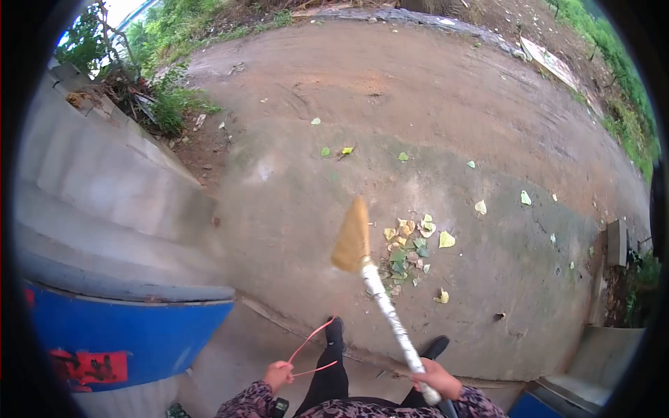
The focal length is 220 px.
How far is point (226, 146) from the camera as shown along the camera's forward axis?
5.514 feet

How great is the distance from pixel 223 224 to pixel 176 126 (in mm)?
1312

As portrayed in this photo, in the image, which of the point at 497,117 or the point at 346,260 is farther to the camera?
the point at 497,117

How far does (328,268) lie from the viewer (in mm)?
1165

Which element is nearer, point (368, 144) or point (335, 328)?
point (335, 328)

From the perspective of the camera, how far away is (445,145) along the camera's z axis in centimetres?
139.0

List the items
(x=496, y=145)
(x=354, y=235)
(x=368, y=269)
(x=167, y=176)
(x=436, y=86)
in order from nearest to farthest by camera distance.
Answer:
(x=368, y=269) → (x=354, y=235) → (x=167, y=176) → (x=496, y=145) → (x=436, y=86)

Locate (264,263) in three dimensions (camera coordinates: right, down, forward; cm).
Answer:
(-47.4, 33.0, 123.2)

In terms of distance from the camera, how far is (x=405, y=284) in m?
1.11

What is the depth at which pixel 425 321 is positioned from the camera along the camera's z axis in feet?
3.38

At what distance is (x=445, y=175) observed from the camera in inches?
51.67

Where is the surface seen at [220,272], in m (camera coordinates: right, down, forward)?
(-0.802, 0.417, 1.215)

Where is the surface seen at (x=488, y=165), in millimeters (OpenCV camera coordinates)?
(1089, -328, 1292)

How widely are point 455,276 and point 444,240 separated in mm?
230

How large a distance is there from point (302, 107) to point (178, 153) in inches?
56.35

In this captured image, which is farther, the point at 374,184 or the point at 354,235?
the point at 374,184

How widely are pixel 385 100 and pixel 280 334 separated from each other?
1950 mm

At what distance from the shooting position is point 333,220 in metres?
1.27

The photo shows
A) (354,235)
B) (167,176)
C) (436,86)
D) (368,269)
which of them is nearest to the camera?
(368,269)

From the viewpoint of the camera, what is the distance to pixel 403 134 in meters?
1.48

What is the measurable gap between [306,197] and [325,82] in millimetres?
1208

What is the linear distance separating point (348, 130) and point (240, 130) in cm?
99.3

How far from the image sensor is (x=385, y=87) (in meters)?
1.65
